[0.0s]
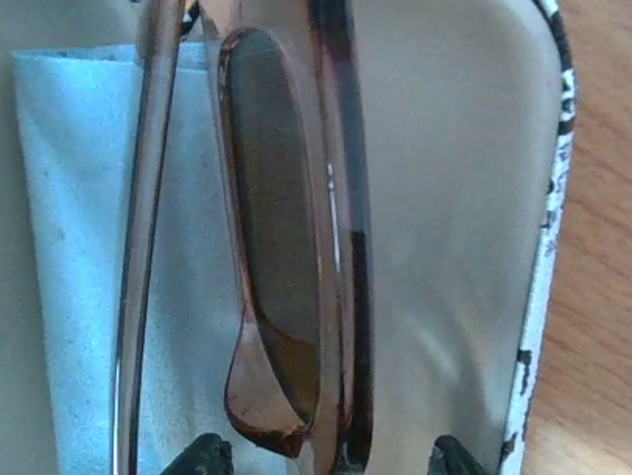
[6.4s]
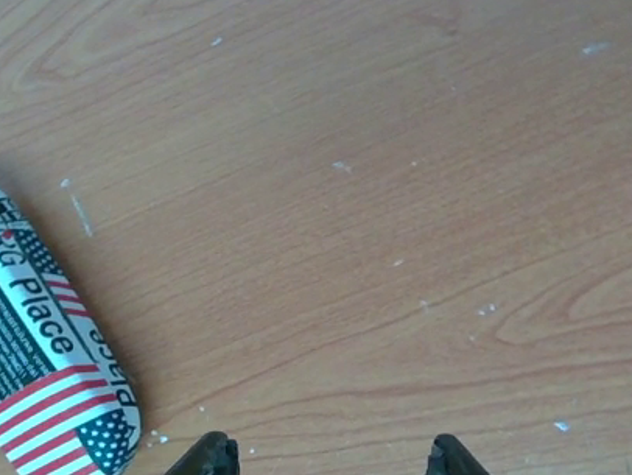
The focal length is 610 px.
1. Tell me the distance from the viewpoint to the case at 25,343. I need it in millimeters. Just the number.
249
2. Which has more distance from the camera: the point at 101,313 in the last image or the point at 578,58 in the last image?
point at 101,313 in the last image
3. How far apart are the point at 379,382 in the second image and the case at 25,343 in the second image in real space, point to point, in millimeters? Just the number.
145
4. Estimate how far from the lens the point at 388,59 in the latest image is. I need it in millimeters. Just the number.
249
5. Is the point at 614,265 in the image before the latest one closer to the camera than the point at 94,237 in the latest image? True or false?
true
